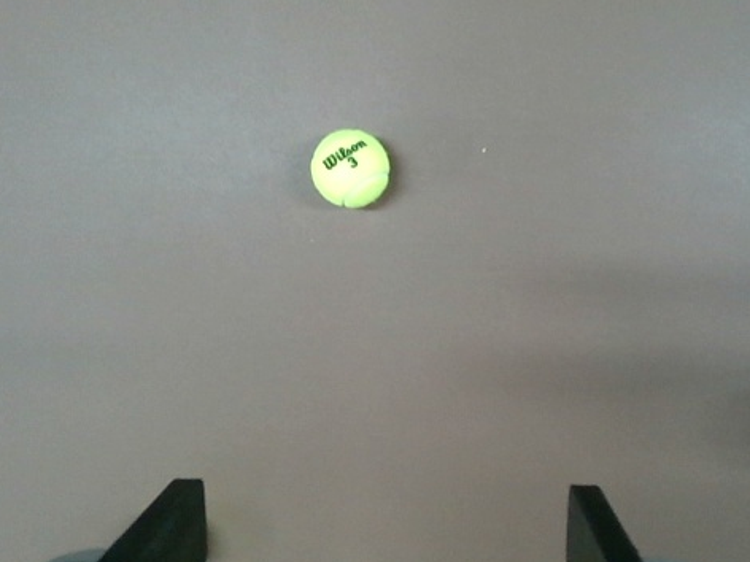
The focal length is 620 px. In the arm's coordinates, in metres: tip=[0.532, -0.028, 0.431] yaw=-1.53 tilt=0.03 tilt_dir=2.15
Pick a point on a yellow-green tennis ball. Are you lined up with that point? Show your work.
Yellow-green tennis ball: pixel (348, 161)
Spot straight below the gripper: (427, 304)
Error right in the picture: about -0.062 m
Error up in the picture: about 0.132 m
Picture right, in the arm's axes = (cos(yaw), sin(yaw)) = (cos(-1.53), sin(-1.53)) = (0.041, -0.999)
Picture up, in the arm's axes = (-sin(yaw), cos(yaw)) = (0.999, 0.041)
Move = error right * picture right + error up * picture up = -0.062 * (0.041, -0.999) + 0.132 * (0.999, 0.041) = (0.129, 0.067) m
Goal = tip + move = (0.532, -0.028) + (0.129, 0.067) = (0.661, 0.039) m
Distance to move = sqrt(0.129^2 + 0.067^2) = 0.145 m
Lined up (within 0.02 m)? 0.145 >= 0.02, so no
